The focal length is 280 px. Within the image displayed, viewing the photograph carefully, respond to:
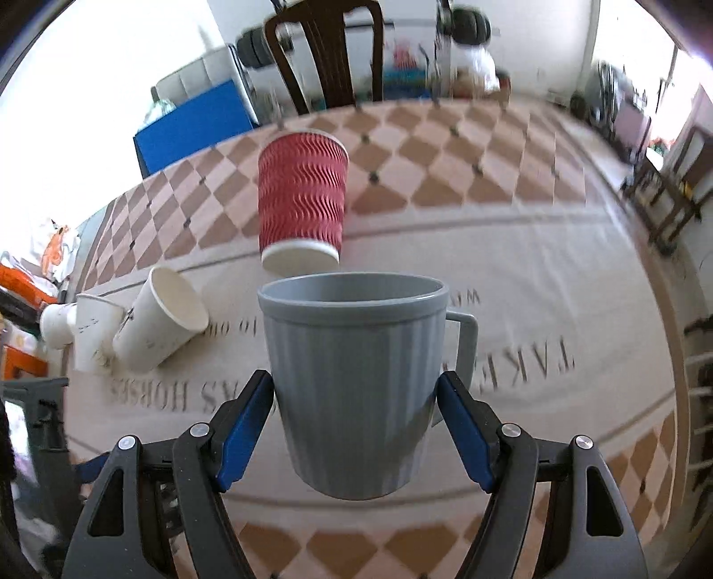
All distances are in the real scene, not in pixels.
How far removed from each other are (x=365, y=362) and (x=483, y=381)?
0.483ft

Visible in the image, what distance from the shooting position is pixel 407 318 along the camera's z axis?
8.2 centimetres

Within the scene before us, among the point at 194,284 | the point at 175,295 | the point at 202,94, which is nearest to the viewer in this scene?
the point at 175,295

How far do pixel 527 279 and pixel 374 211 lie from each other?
0.532ft

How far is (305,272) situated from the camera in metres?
0.226

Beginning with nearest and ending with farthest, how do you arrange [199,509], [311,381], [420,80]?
[199,509] → [311,381] → [420,80]

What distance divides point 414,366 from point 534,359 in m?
0.161

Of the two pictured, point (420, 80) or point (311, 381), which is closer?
point (311, 381)

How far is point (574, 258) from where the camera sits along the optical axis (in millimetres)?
212

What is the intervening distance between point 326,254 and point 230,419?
0.142 m

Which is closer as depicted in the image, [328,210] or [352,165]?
[328,210]

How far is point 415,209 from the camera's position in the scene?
0.257 meters

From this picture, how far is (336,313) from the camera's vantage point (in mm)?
79

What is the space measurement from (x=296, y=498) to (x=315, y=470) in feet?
0.359

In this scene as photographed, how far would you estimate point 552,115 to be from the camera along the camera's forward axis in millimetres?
317

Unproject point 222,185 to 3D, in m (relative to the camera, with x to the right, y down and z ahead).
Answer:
(-0.180, -0.159, 0.321)

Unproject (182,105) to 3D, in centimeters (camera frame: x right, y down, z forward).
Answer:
(-64.6, -74.1, 67.6)

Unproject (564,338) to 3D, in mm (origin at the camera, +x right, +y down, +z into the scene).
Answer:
(184, 32, 186)

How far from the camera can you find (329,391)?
0.086 metres

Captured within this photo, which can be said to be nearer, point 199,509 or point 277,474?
point 199,509

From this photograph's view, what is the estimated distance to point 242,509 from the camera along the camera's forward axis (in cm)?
16.7

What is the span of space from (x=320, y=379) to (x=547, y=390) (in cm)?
19.4

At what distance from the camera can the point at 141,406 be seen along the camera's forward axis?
8.40 inches
